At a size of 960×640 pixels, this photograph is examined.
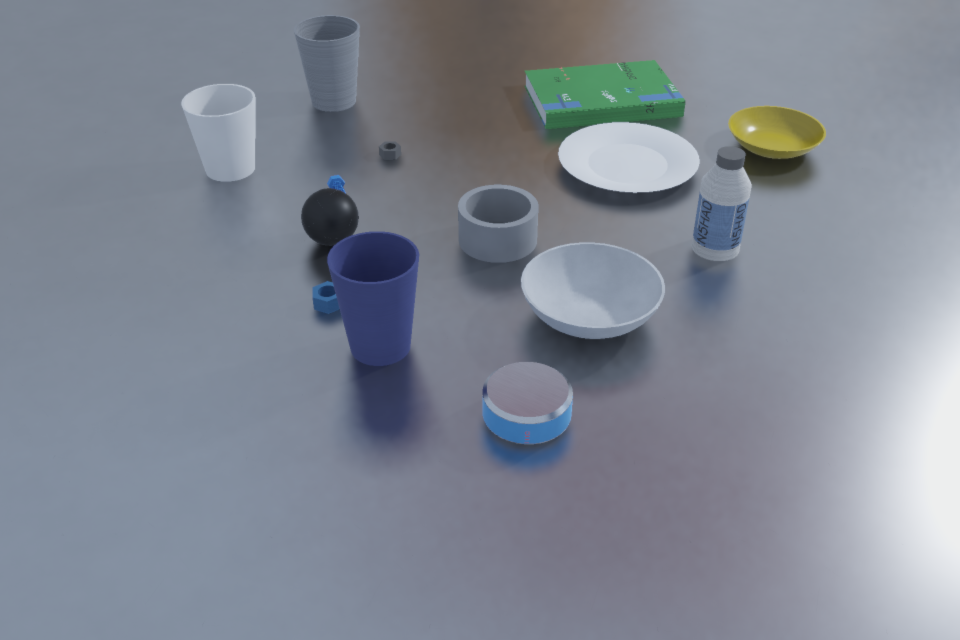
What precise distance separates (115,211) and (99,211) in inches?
0.78

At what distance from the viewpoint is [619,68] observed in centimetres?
153.1

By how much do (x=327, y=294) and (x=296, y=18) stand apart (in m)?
0.796

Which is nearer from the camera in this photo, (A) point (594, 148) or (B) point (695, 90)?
(A) point (594, 148)

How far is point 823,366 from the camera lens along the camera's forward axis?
1.040m

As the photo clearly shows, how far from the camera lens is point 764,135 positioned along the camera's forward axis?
1411mm

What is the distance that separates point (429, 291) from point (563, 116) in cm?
41.8

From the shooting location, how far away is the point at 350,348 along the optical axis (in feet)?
3.448

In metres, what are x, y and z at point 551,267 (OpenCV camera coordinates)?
(0.079, -0.058, 1.131)

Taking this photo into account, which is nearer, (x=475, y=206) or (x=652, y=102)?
(x=475, y=206)

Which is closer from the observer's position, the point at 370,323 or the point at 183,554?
the point at 183,554

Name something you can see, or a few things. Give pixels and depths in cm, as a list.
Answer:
- ball (329,216): 116.4 cm
- cup (376,303): 97.9 cm

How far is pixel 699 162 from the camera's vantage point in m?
1.331

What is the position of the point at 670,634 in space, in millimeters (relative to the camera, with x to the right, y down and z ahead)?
(147, 243, 794)

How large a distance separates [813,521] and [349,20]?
37.56 inches

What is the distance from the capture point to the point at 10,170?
4.419 ft

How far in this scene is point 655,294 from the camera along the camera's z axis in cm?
108.6

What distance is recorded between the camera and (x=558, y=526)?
878mm
